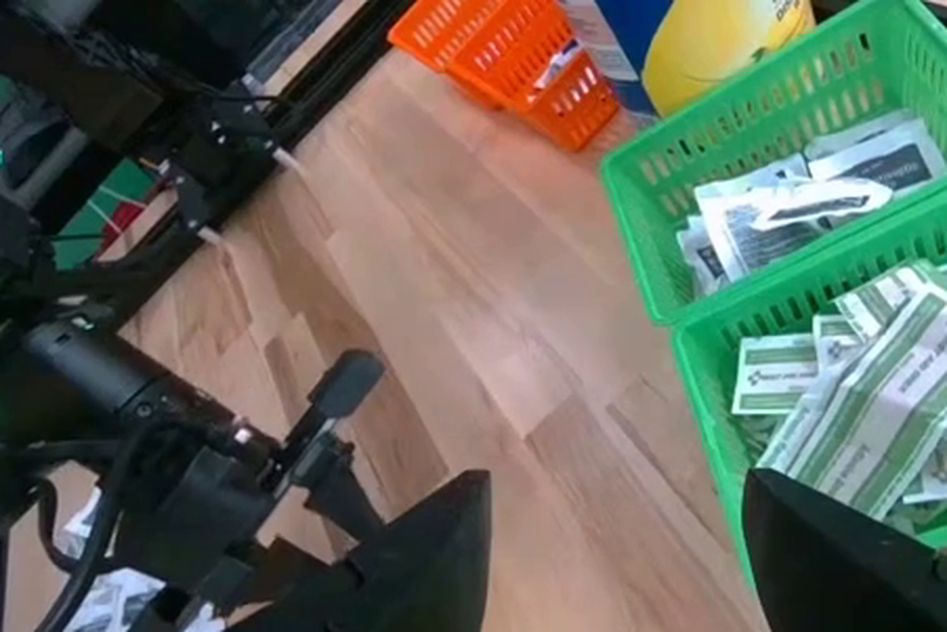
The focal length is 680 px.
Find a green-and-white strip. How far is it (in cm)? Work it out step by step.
Pixel: (931, 366)
Edge pixels: (848, 372), (935, 442)
Size in the image = √((935 - 848)² + (442 - 372)²) = 112 px
True size ≈ 3.4 cm
Depth = focal length × true size / size in the image = 680 × 3.4 / 112 = 20.6 cm
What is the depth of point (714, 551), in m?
0.281
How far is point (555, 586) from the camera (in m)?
0.312
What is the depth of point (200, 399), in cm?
33.4
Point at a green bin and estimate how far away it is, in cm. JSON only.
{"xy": [878, 64], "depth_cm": 31.4}
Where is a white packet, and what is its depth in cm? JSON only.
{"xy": [897, 158], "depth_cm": 29.4}
